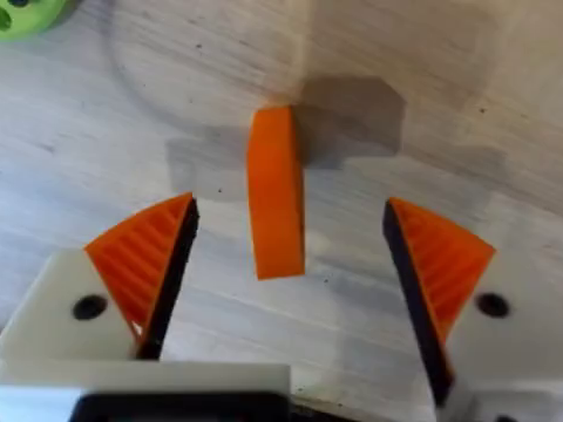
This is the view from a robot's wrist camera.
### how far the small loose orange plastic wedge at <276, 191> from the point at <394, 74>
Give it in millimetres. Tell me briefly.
About 92 mm.

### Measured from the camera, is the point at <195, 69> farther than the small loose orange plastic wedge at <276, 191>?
Yep.

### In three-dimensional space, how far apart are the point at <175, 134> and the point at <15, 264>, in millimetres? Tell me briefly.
About 155 mm, straight-line.

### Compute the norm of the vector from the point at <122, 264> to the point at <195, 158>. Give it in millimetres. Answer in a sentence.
That's roughly 92 mm.

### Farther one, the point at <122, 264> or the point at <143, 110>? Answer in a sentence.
The point at <143, 110> is further away.

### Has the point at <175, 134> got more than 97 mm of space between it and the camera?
Yep.

